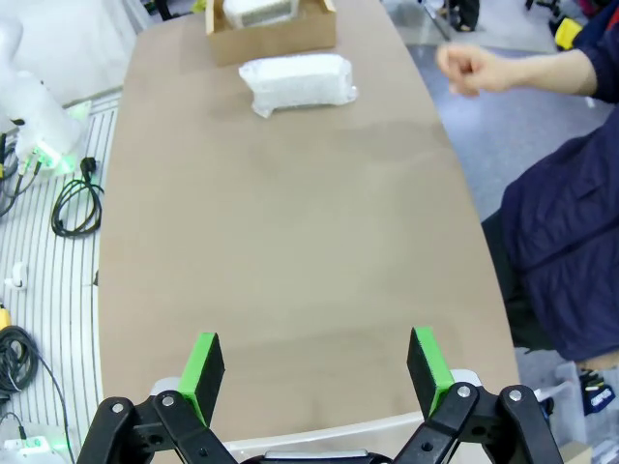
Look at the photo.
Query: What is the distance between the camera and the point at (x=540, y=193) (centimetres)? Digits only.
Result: 51.1
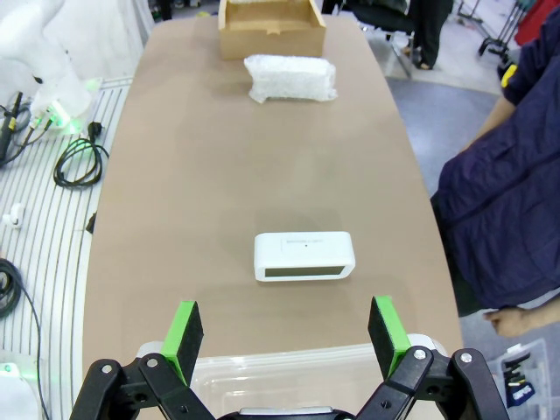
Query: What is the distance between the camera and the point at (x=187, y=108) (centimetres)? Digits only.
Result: 61.0
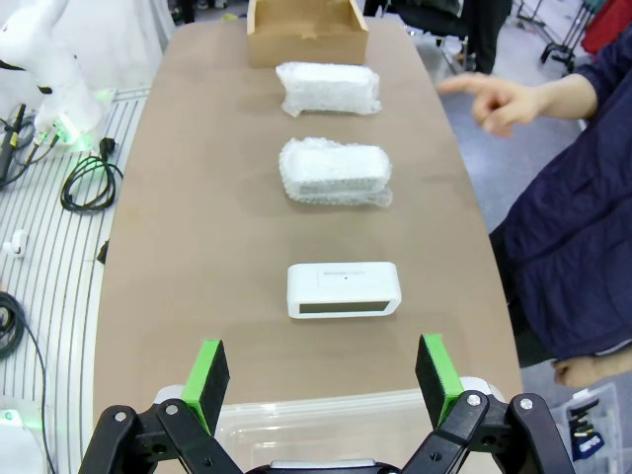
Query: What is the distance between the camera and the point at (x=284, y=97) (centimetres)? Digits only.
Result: 64.7
